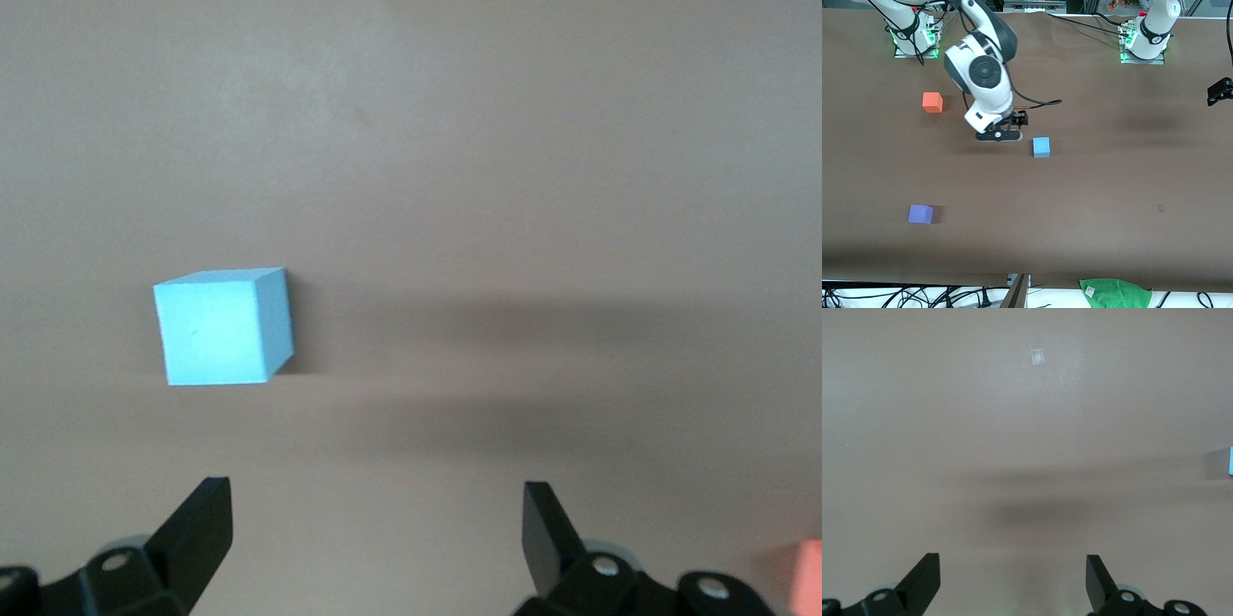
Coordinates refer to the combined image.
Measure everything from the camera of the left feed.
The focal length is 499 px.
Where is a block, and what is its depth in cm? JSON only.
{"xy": [221, 327], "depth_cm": 28.1}
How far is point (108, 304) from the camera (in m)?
0.347
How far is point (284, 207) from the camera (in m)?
0.329
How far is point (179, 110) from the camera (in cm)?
31.8
